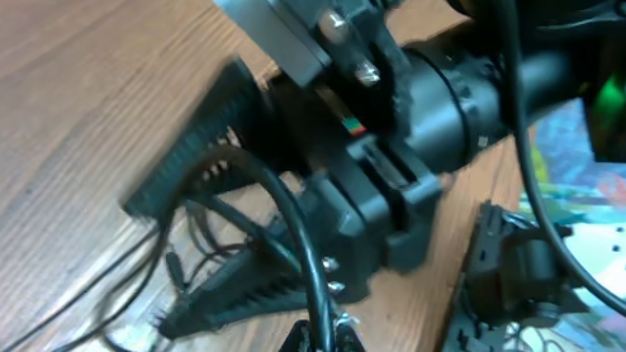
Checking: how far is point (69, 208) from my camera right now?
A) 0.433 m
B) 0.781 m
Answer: A
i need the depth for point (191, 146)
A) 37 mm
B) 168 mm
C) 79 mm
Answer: B
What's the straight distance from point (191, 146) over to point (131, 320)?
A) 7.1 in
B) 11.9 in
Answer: B
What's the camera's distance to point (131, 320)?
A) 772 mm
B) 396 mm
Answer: B
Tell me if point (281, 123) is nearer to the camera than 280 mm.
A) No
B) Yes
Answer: B
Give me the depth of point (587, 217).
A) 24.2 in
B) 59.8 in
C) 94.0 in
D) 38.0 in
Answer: D
